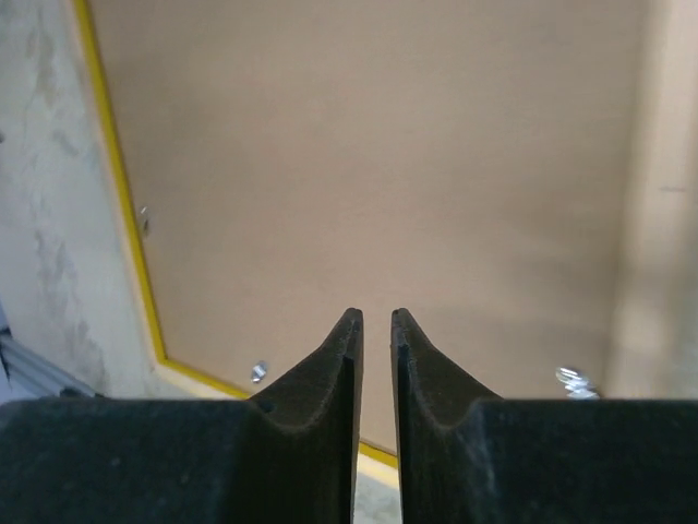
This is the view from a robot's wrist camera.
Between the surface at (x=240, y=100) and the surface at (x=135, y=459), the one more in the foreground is the surface at (x=135, y=459).
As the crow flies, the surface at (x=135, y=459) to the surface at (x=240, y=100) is 238 mm.
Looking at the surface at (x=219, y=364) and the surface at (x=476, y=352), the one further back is the surface at (x=219, y=364).
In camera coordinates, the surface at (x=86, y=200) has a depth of 398 mm.
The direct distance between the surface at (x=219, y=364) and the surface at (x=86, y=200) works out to 184 mm.
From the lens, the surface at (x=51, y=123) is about 394 mm away.
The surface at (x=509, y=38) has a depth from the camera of 162 mm.
